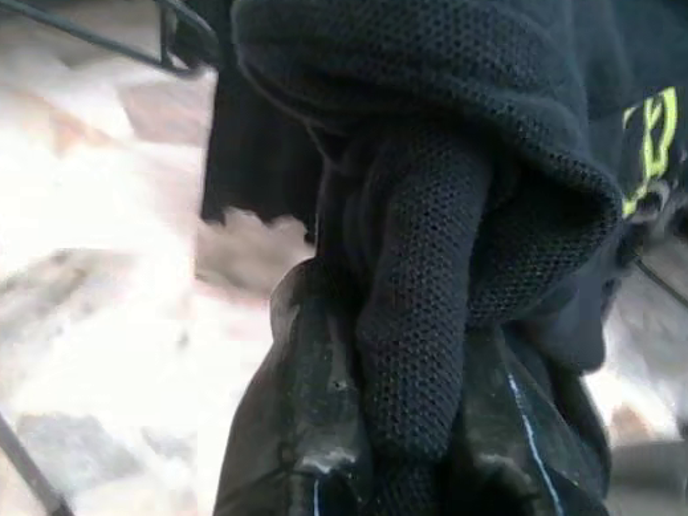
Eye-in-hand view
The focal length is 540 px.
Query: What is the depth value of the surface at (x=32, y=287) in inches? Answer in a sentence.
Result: In camera coordinates, the surface at (x=32, y=287) has a depth of 37.2 inches.
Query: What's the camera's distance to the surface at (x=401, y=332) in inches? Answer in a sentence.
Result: The depth of the surface at (x=401, y=332) is 2.4 inches.
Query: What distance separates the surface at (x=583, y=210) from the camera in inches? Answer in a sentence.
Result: The surface at (x=583, y=210) lies at roughly 2.6 inches from the camera.
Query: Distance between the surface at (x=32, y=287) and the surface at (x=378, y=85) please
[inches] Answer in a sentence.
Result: The 3D distance between the surface at (x=32, y=287) and the surface at (x=378, y=85) comes to 41.2 inches.
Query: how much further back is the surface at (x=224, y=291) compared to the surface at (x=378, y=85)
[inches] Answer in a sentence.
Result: The depth gap between the surface at (x=378, y=85) and the farther surface at (x=224, y=291) is 38.3 inches.
